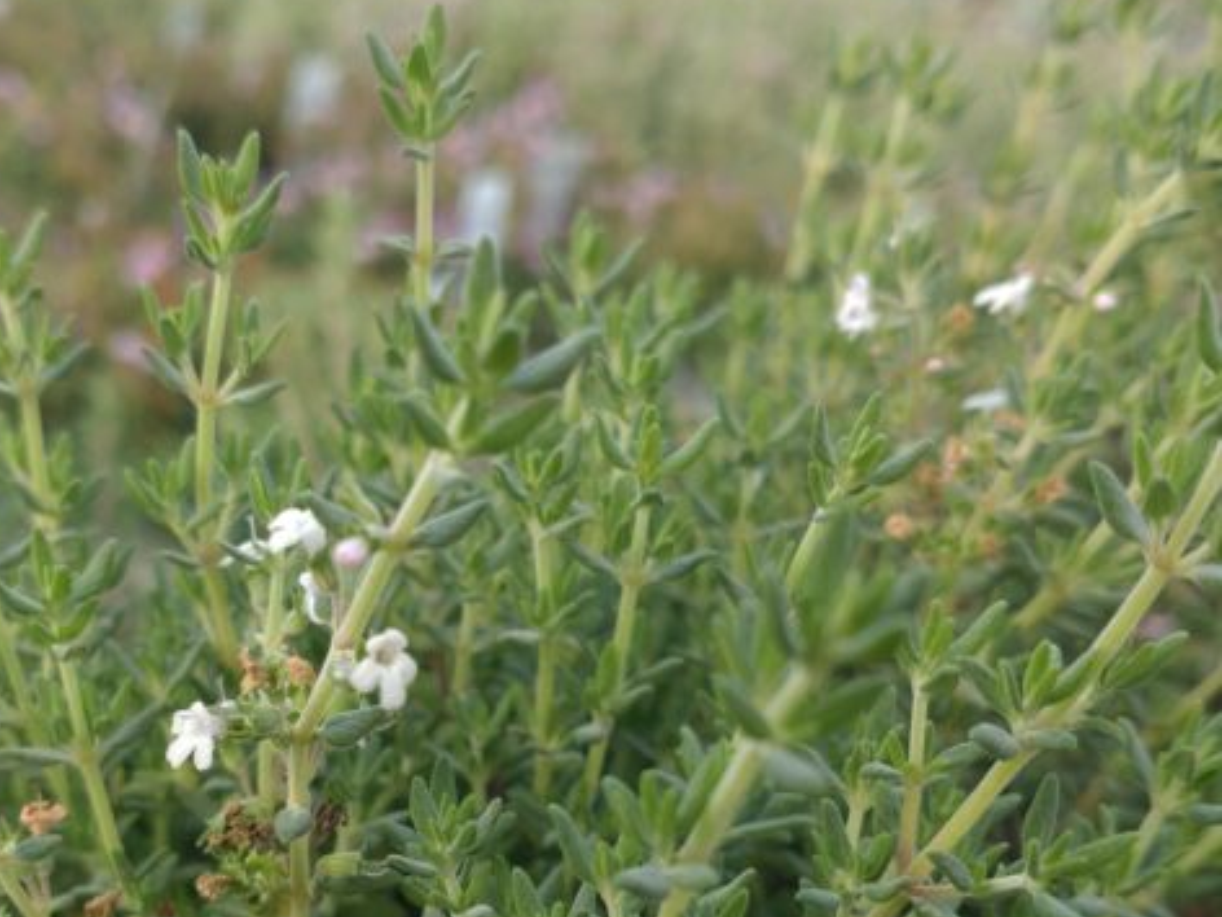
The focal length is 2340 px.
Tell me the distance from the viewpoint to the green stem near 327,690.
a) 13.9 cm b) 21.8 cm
b)
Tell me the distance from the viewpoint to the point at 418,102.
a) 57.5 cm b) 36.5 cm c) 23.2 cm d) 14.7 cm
c)
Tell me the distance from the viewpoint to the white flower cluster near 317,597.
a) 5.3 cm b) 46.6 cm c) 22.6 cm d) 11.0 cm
c)
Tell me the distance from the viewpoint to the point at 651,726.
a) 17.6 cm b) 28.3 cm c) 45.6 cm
b)
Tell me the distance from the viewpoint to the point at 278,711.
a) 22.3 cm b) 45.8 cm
a)
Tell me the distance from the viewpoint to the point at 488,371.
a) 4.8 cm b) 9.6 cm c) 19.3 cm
c)
